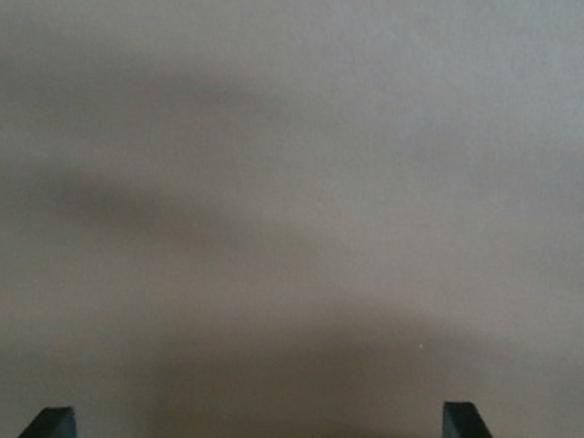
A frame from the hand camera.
Q: camera to point x=339, y=28 distance pls
Give it in cm.
A: Approximately 34.0 cm
Q: How far away does point x=249, y=286 sit from the point where this was shot? Give it in cm.
A: Approximately 37.9 cm
Q: I want to know how far point x=171, y=96 is from the camera. Give it in cm.
A: Approximately 34.7 cm
Q: the depth at point x=153, y=159? Give it in cm.
A: Approximately 35.6 cm
Q: What's the range from the camera to point x=532, y=23? Give it in cm.
A: Approximately 34.4 cm
Q: please estimate depth for point x=343, y=385
Give it in cm.
A: Approximately 39.9 cm
Q: What's the distance from my viewpoint to point x=333, y=221? Give it in cm.
A: Approximately 37.0 cm
